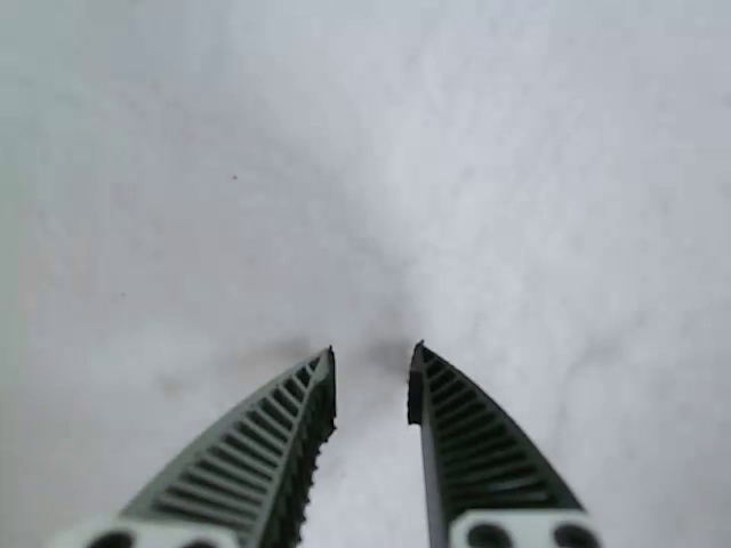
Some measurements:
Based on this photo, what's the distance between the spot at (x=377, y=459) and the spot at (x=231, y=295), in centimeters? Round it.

Around 6 centimeters.

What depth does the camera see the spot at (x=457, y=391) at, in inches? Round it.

I'd estimate 4 inches.

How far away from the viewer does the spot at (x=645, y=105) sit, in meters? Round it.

Its depth is about 0.12 meters.

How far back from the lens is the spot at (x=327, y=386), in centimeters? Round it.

Its depth is about 11 centimeters.

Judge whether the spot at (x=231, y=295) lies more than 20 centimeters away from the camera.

No

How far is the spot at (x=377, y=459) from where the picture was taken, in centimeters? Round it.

Its depth is about 13 centimeters.

